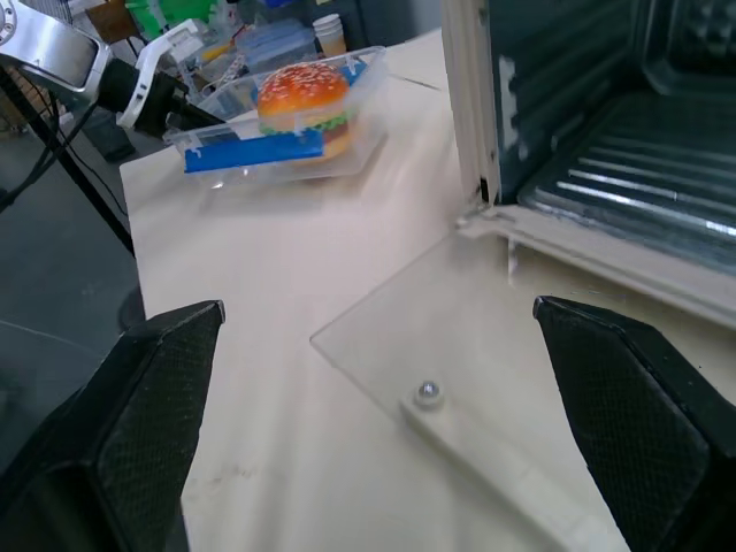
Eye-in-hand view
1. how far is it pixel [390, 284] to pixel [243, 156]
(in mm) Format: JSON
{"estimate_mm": 205}
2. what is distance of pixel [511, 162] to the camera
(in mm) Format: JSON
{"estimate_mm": 274}
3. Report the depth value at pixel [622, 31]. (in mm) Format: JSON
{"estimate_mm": 303}
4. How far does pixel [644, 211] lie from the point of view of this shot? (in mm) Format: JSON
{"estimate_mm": 243}
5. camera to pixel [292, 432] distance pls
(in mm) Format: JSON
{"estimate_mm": 234}
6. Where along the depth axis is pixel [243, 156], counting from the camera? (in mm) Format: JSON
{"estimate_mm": 411}
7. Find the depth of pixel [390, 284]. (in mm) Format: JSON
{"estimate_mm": 298}
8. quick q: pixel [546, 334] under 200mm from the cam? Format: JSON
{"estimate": true}
